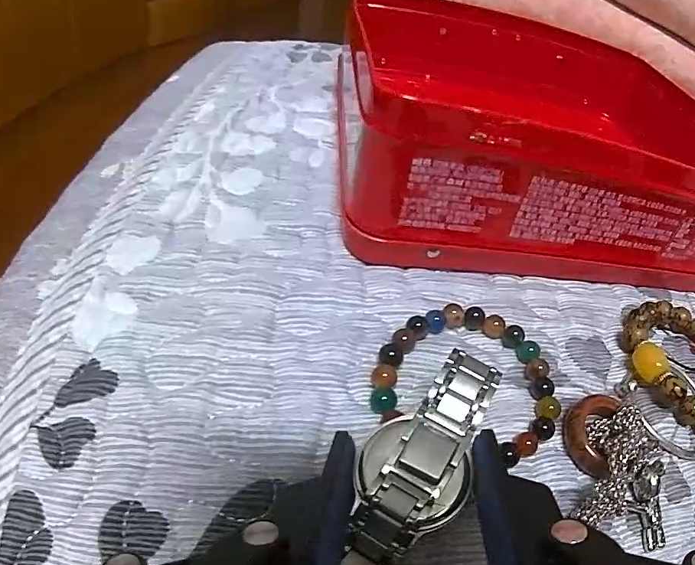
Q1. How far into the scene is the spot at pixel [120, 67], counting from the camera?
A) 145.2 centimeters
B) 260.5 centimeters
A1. A

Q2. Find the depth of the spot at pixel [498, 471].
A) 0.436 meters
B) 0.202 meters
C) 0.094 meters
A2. C

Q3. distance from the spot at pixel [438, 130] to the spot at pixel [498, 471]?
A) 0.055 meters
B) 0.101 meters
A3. B

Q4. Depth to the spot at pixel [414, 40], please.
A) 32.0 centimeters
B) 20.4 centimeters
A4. A

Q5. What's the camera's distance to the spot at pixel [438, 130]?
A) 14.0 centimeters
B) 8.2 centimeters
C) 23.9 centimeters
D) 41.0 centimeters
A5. A

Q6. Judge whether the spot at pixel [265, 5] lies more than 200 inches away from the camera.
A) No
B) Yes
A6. A

